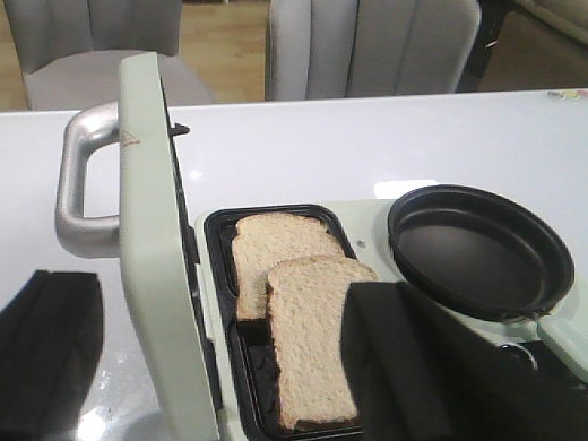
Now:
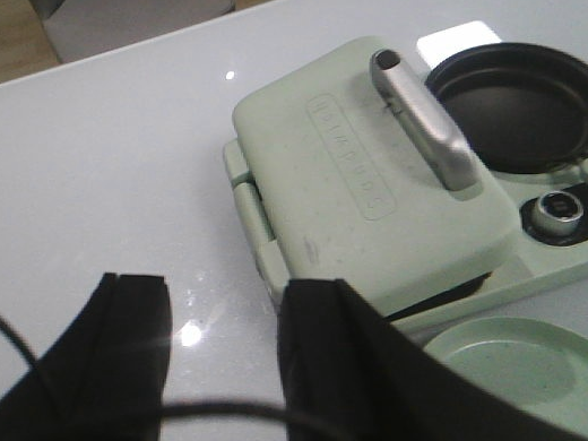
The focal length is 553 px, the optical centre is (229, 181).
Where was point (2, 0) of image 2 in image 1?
out of view
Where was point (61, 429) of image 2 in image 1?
on the gripper
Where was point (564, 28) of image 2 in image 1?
[524, 191]
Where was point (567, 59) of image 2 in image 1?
[528, 216]
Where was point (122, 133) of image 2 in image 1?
hidden
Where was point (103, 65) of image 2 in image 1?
hidden
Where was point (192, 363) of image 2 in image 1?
out of view
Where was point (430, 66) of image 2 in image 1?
[395, 196]
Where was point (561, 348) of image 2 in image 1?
out of view
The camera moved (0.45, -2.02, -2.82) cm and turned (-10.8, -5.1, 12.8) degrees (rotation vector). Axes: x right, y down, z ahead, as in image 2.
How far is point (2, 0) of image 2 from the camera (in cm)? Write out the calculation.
Match in image 1: out of view, so can't triangulate
Estimated depth ≈ 260.4 cm
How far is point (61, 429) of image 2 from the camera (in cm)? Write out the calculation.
Match in image 1: it moves with the camera, so can't triangulate
Estimated depth ≈ 7.0 cm
